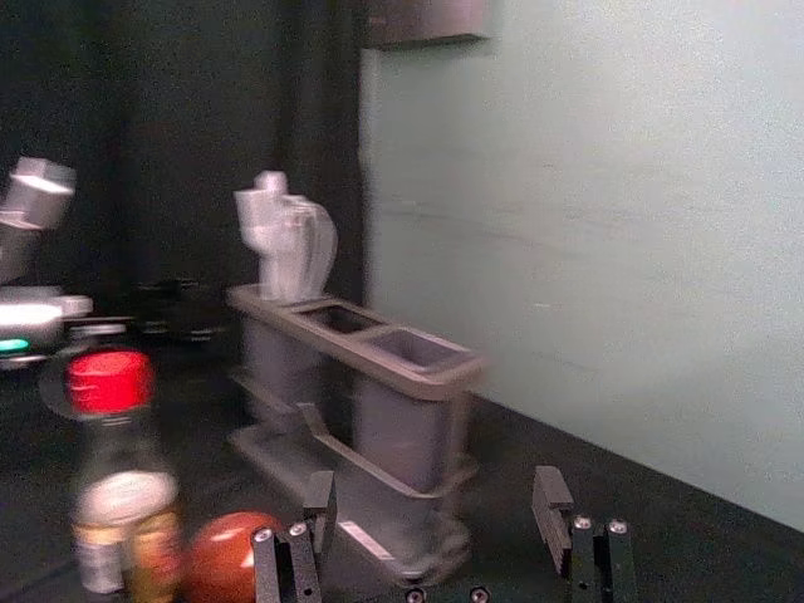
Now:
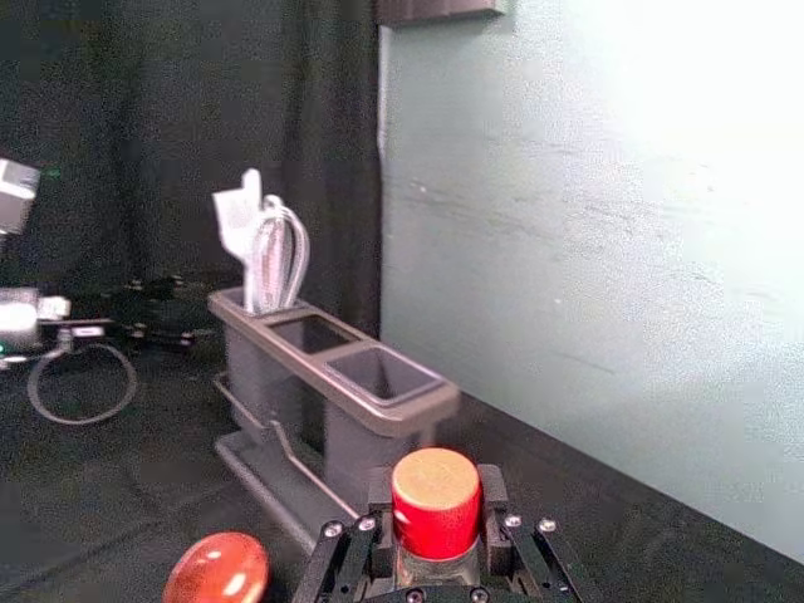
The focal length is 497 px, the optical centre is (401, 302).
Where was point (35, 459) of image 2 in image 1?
[49, 457]
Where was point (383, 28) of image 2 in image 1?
[364, 51]
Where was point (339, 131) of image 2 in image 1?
[326, 147]
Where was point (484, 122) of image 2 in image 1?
[467, 138]
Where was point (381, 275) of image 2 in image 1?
[366, 287]
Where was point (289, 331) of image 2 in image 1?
[315, 318]
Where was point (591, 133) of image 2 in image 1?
[569, 147]
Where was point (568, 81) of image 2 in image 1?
[546, 99]
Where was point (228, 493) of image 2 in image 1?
[248, 482]
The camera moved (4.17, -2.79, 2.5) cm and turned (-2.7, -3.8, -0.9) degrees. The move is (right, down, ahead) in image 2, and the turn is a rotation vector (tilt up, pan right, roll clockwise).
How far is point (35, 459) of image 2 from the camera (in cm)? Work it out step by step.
In image 1: (49, 457)
Lens distortion: small
Without the rotation = (49, 457) rotated by (2.7, 3.8, 0.9) degrees = (98, 421)
Parallax in x = 98 - 35 = 63 px
Pixels from centre = 98 - 401 = -303 px
Depth = (focal length * move right - pixels from centre * move ahead) / parallax = (497 * 4.17 - (-303) * 2.5) / 63 = (2072.49 - (-757.5)) / 63 = 2829.99 / 63 = 44.9 cm
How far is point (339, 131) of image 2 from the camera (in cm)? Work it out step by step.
In image 1: (326, 147)
Lens distortion: small
Without the rotation = (326, 147) rotated by (2.7, 3.8, 0.9) degrees = (361, 121)
Parallax in x = 361 - 339 = 22 px
Pixels from centre = 361 - 401 = -40 px
Depth = (focal length * move right - pixels from centre * move ahead) / parallax = (497 * 4.17 - (-40) * 2.5) / 22 = (2072.49 - (-100)) / 22 = 2172.49 / 22 = 98.7 cm
